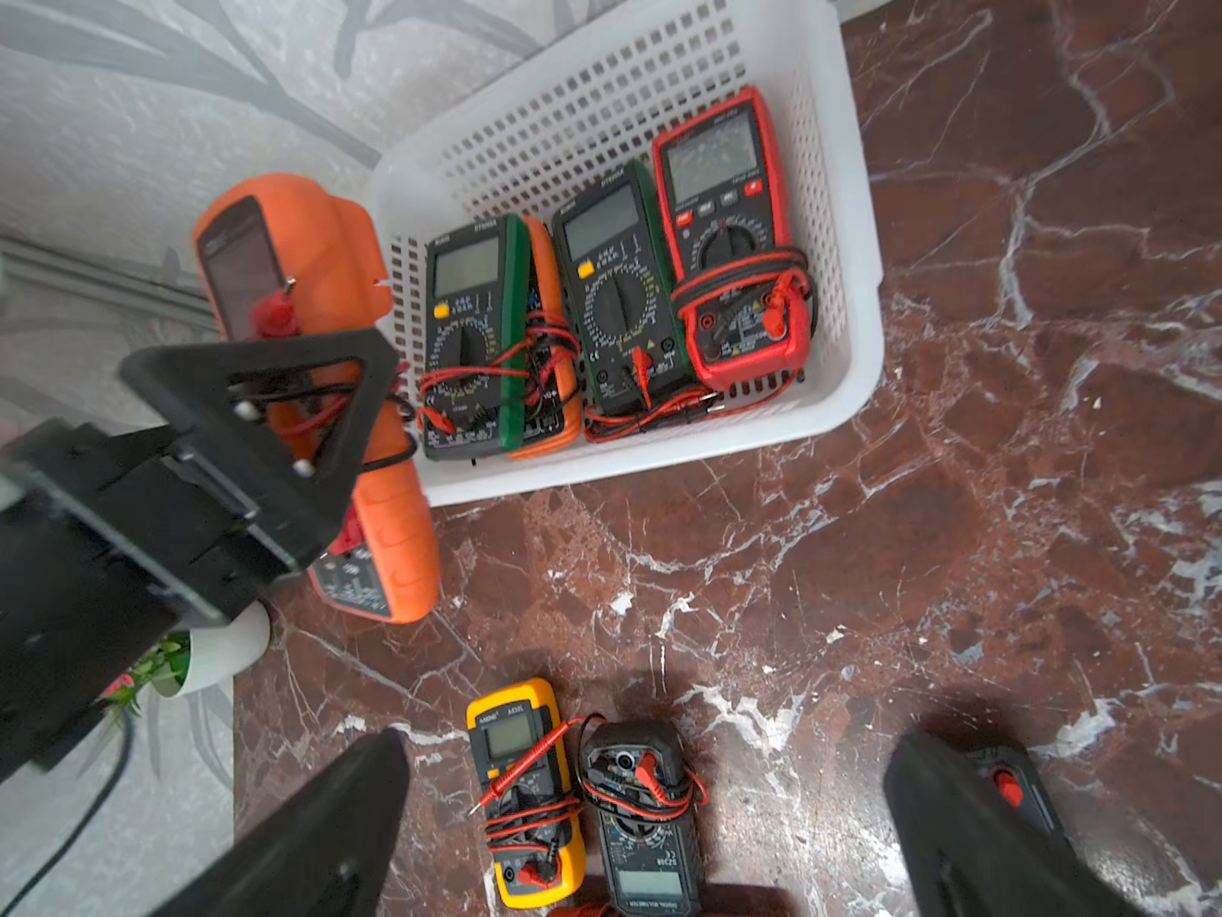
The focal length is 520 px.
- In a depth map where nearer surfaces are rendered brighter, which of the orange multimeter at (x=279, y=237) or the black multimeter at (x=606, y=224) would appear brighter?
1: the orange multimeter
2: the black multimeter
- 1
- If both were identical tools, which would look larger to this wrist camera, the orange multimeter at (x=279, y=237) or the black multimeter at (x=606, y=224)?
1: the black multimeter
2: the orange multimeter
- 2
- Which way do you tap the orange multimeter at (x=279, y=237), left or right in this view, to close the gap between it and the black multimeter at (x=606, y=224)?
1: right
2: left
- 1
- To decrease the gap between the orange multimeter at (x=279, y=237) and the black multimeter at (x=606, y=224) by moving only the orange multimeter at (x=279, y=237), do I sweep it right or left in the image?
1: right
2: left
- 1
